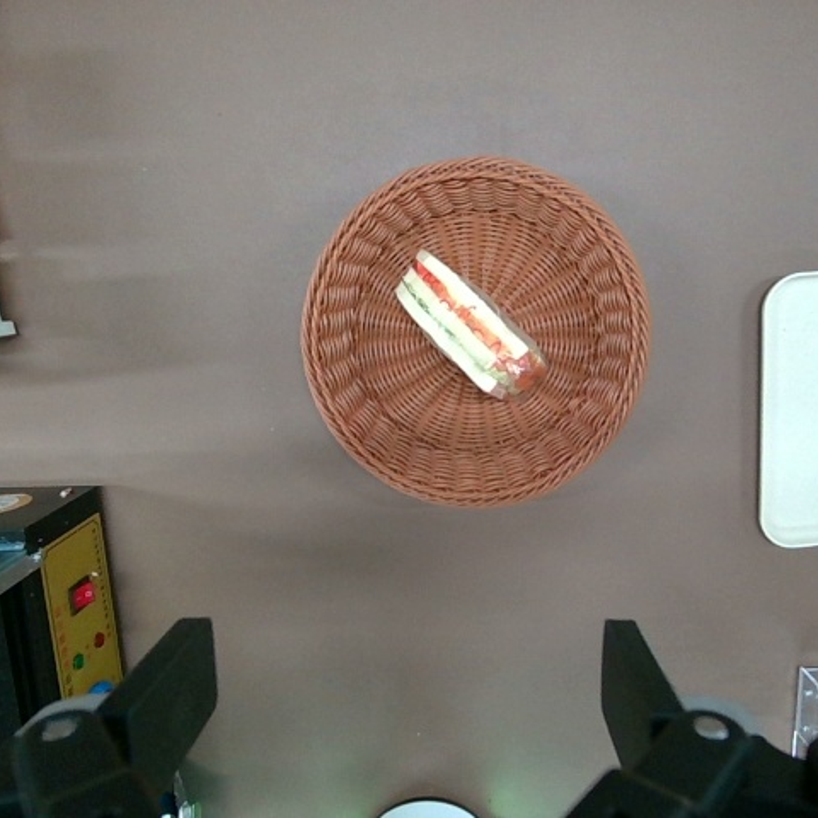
Prompt: I want to know the distance between the gripper fingertips and the sandwich at pixel column 467, row 324. No need to be exact.
Response: 37 cm

Prompt: Compute the left/right, up/down and forward/back components of the move to the round reddish-brown basket at pixel column 357, row 392, in the hand frame. No need to be exact.
Response: Left by 8 cm, up by 0 cm, forward by 44 cm

